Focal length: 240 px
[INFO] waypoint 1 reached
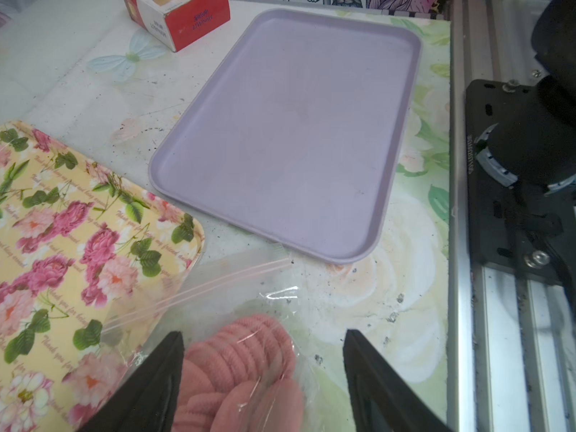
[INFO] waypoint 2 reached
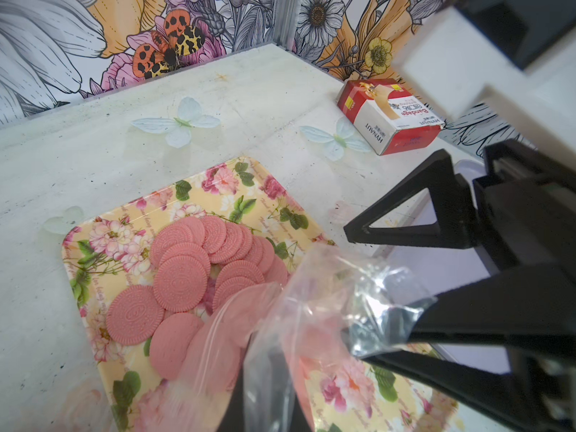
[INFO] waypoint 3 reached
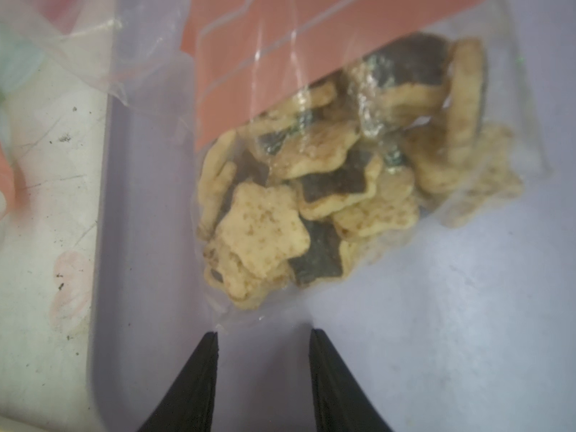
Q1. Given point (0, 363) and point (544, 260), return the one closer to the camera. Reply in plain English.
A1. Point (544, 260) sits closer.

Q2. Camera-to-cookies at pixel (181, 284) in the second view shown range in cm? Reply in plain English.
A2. Looks like 20.0 cm.

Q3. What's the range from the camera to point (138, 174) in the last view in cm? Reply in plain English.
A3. Around 12.1 cm.

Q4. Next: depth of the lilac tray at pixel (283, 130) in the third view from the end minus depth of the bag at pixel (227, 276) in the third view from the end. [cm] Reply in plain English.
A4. 6.3 cm farther.

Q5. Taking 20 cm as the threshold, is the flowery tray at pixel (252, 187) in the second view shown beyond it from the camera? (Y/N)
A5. Y

